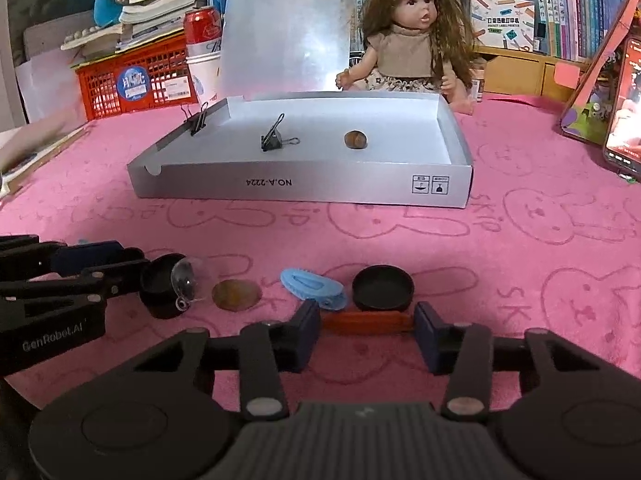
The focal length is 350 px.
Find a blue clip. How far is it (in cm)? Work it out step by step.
Pixel: (312, 284)
Opposite edges: (280, 273), (347, 303)
Size in the image = sqrt((347 - 280)^2 + (303 - 273)^2) = 73 px
Actual size: about 4.0 cm
Distance = focal length * actual size / size in the image = 350 * 4.0 / 73 = 19.2 cm
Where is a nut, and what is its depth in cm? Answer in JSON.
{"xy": [356, 138], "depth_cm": 33.2}
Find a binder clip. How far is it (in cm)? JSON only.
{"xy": [273, 138], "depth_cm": 33.9}
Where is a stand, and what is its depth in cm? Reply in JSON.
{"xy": [590, 114], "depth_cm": 36.8}
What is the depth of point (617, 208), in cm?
25.8
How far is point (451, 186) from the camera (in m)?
0.243
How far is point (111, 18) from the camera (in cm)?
50.8
